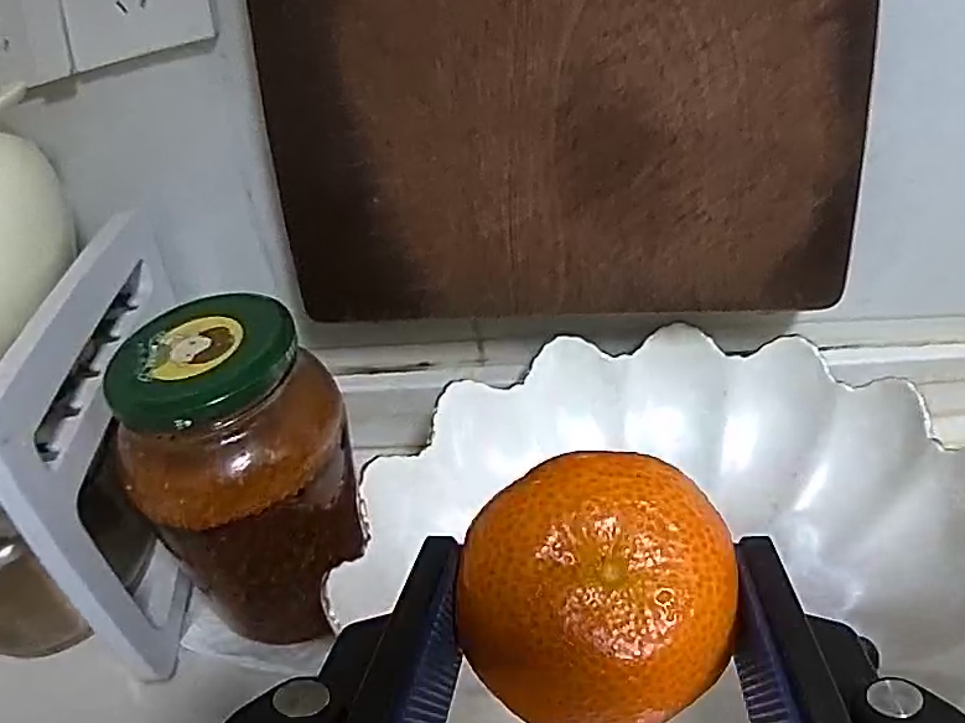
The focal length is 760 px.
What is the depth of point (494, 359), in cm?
42.2
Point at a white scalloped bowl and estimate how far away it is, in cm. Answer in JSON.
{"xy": [866, 497], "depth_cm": 35.7}
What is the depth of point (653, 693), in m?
0.093
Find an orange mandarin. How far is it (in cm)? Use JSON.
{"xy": [597, 594], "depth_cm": 9.5}
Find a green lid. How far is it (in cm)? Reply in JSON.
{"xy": [207, 364], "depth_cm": 25.9}
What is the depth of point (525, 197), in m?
0.332
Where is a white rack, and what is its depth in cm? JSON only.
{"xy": [71, 459], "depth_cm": 24.8}
